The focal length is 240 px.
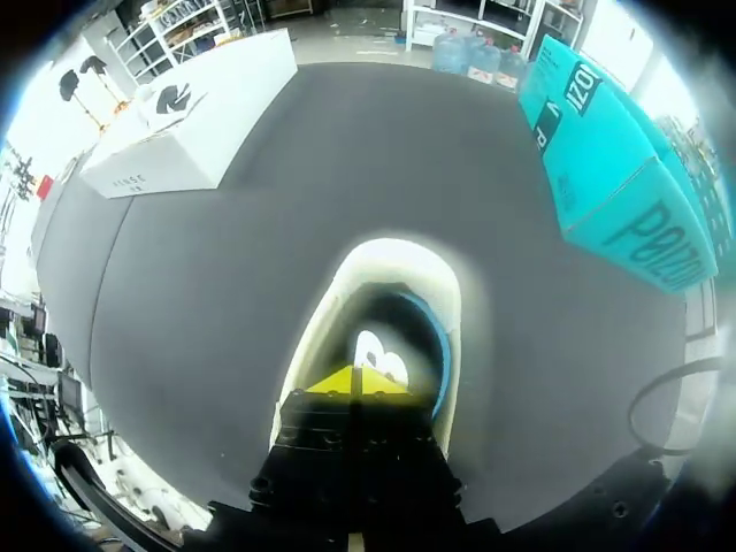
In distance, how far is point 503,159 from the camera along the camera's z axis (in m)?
0.226

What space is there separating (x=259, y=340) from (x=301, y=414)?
0.128 meters

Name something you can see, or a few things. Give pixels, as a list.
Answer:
- dark insole (397, 316)
- teal box (610, 173)

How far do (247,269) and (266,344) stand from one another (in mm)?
70

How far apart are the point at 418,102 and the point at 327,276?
26.5cm

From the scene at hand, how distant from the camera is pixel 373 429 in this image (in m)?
0.071

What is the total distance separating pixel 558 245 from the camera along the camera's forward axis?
193 mm

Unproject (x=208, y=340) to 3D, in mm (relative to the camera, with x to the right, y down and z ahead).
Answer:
(-141, 58, 189)

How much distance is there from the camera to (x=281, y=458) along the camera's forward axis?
5.6cm

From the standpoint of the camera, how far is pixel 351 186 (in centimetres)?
22.2

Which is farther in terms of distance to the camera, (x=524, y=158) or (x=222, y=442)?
(x=524, y=158)

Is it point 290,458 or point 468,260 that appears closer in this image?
point 290,458

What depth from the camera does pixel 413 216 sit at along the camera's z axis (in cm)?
20.9

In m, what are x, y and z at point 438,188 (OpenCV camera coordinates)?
(0.076, -0.088, 0.217)

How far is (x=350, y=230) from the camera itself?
0.685ft

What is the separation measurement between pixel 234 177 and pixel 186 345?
0.192m

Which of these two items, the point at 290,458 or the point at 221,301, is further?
the point at 221,301

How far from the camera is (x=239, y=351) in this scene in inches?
7.28
